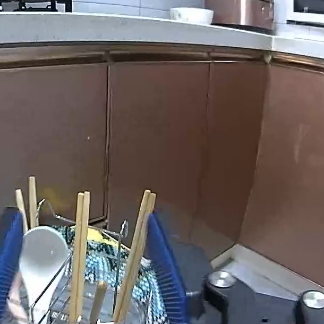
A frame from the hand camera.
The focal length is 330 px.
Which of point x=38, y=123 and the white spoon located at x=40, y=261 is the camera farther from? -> point x=38, y=123
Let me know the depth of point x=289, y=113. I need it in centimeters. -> about 93.9 cm
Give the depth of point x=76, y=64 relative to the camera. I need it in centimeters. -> about 48.7 cm
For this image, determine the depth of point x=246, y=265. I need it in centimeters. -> about 116.1 cm
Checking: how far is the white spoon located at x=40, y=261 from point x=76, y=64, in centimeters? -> about 33.6 cm
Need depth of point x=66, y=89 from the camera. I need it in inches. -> about 19.2 in
